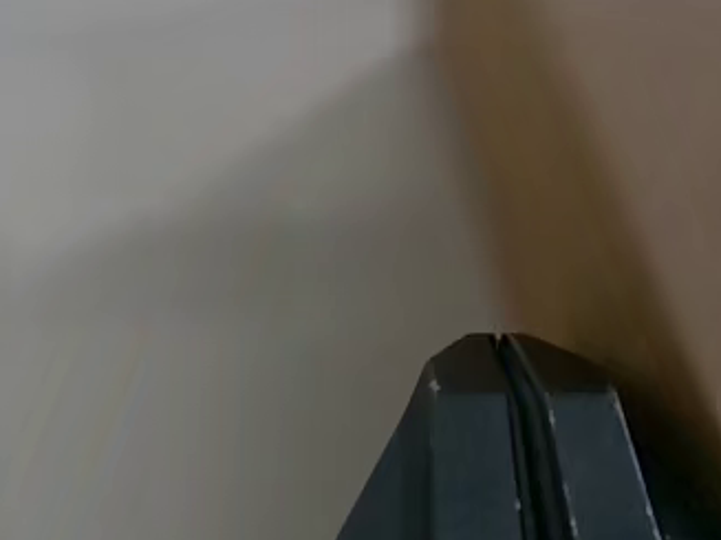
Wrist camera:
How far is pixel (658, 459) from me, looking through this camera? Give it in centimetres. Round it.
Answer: Roughly 7 centimetres from the viewpoint.
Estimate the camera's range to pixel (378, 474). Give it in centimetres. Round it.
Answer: The depth is 7 centimetres.
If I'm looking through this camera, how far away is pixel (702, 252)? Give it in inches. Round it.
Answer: That's 3 inches.
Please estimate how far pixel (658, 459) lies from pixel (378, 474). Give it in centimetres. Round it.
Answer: About 2 centimetres.
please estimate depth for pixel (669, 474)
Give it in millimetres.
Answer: Close to 66 millimetres.
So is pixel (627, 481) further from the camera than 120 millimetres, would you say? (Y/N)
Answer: N.
